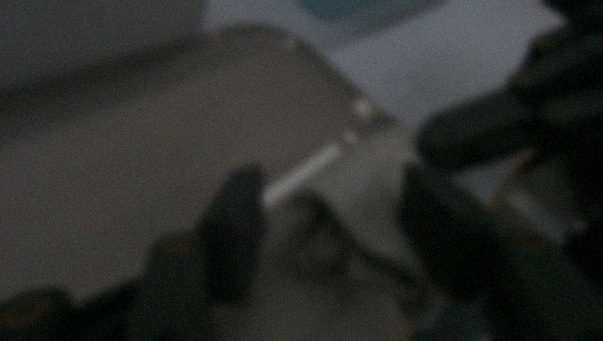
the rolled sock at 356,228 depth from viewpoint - 9.0 cm
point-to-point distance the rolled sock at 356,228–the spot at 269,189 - 5.5 cm
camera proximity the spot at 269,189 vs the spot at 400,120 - the spot at 269,189
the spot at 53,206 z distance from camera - 10.7 cm
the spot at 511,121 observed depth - 11.5 cm
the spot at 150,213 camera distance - 11.5 cm
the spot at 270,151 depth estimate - 14.6 cm
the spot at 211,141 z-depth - 14.0 cm
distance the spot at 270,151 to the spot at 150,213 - 5.8 cm
